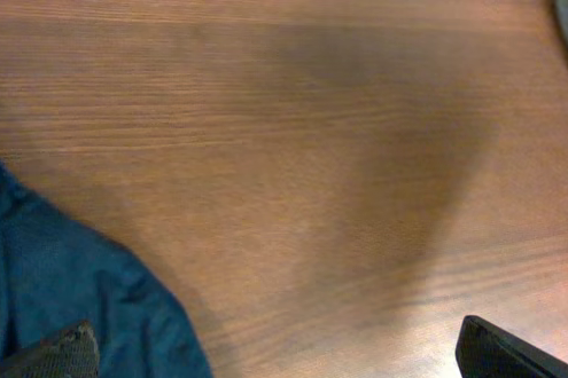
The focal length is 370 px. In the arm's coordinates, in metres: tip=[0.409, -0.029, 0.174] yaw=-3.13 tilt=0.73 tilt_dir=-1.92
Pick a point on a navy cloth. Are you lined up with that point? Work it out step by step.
Navy cloth: at (20, 273)
Spot straight below the gripper: (201, 305)
Offset right in the image ≈ -0.111 m
Offset up in the image ≈ 0.020 m
Image right, in the arm's axes = (cos(yaw), sin(yaw)) = (cos(-3.13), sin(-3.13)) = (-1.000, -0.012)
Image up, in the arm's axes = (-sin(yaw), cos(yaw)) = (0.012, -1.000)
Move = offset right × image right + offset up × image up = -0.111 × (-1.000, -0.012) + 0.020 × (0.012, -1.000) = (0.111, -0.019) m
Goal = tip + move = (0.409, -0.029) + (0.111, -0.019) = (0.520, -0.048) m
Distance to move = √(0.111² + (-0.019)²) = 0.113 m
Lined up (within 0.02 m)? 0.113 ≥ 0.02, so no
